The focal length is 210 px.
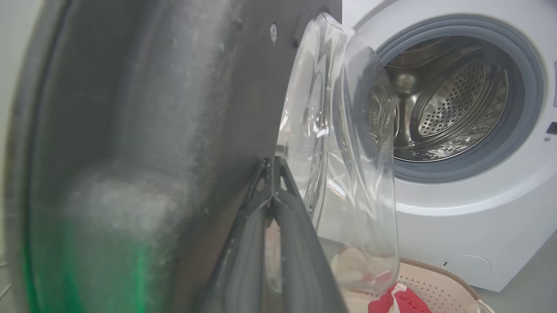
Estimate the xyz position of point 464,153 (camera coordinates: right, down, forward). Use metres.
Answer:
(0.427, 0.007, 0.467)

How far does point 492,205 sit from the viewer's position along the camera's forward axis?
439 millimetres

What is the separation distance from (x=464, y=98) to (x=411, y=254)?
1.763 ft

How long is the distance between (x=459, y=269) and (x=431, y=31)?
593mm

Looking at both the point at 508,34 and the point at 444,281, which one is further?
the point at 444,281

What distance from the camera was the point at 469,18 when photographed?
0.342 metres

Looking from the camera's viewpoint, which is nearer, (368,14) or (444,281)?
(368,14)

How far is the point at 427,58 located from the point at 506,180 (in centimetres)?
44.0

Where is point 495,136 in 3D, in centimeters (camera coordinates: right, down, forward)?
(45.3, -2.8, 41.7)

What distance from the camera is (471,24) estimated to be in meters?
0.345

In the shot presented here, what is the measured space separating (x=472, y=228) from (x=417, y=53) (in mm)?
529

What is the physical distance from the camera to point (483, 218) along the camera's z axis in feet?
1.494

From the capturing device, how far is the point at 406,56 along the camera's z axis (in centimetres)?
67.6

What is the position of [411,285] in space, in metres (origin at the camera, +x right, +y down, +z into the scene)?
(0.328, 0.331, 0.502)

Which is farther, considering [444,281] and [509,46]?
[444,281]

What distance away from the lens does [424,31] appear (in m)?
0.378

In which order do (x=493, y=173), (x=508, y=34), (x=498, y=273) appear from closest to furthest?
(x=508, y=34)
(x=493, y=173)
(x=498, y=273)

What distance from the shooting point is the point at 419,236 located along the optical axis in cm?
53.2

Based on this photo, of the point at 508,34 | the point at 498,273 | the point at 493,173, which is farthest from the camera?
the point at 498,273

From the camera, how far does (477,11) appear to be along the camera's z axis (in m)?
0.334

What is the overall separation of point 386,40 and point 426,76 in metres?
0.423

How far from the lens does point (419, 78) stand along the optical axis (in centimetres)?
71.5

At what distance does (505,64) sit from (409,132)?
0.465 m
